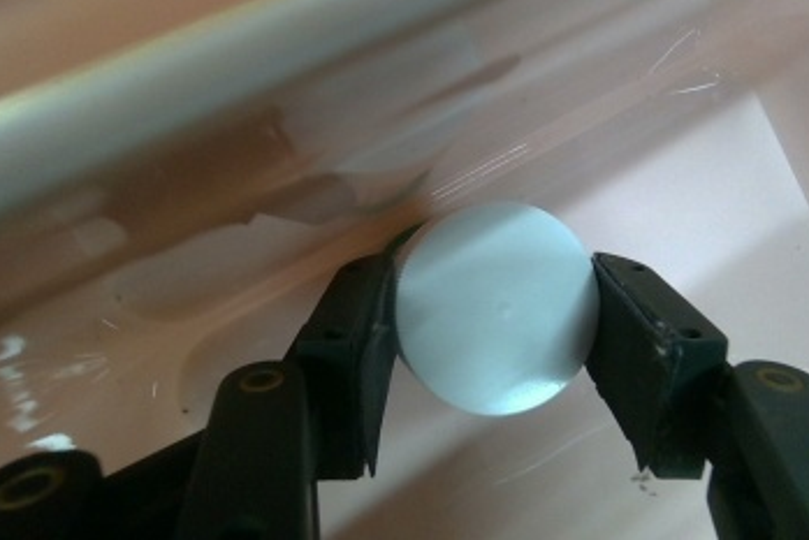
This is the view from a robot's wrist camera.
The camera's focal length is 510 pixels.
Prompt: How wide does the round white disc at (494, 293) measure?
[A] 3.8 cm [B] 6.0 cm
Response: [A] 3.8 cm

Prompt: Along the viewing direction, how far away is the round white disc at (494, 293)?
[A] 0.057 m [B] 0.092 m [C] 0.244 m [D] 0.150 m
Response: [B] 0.092 m

